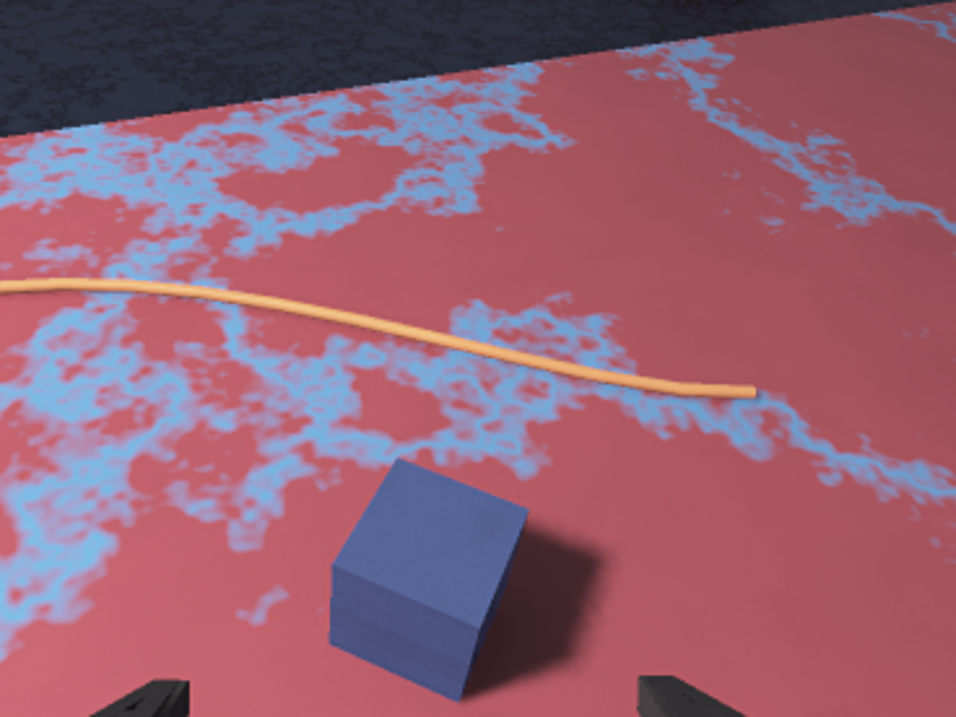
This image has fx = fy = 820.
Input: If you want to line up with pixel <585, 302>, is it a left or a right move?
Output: right
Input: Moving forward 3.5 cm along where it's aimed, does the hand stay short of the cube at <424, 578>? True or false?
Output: true
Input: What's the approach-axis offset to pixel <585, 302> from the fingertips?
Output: approx. 7.5 in
